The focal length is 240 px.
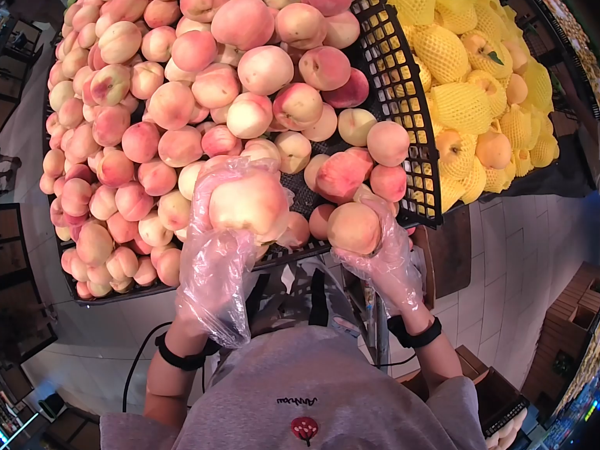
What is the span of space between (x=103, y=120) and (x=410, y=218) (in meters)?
0.550

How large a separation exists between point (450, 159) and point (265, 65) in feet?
0.976

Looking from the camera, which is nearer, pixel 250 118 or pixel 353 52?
pixel 250 118

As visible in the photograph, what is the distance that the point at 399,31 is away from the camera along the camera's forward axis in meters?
0.231

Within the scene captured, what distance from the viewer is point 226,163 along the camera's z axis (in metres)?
0.175

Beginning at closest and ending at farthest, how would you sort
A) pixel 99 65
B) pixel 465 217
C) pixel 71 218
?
pixel 99 65 → pixel 71 218 → pixel 465 217

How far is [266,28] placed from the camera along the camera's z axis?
223 mm

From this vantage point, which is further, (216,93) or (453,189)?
(453,189)

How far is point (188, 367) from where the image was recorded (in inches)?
9.49

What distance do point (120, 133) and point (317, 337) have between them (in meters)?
0.447

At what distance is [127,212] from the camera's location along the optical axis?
33.4 cm

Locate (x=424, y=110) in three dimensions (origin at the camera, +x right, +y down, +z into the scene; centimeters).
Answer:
(17.8, -15.9, 27.5)

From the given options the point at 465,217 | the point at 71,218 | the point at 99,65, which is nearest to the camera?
the point at 99,65

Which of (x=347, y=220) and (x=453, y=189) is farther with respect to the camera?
(x=453, y=189)

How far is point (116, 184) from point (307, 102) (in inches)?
12.43

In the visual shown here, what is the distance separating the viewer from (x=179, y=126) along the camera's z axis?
29.0 centimetres

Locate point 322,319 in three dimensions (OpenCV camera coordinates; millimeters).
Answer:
(41, 167, 401)

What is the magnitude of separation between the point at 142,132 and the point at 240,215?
0.808 ft

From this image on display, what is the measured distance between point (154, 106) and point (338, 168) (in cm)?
27.3

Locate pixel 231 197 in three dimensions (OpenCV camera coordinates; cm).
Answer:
(-5.3, -2.1, 17.9)

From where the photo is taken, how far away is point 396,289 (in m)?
0.295

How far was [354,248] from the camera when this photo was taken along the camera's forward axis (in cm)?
29.2

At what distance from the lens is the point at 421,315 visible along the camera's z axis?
0.989 ft
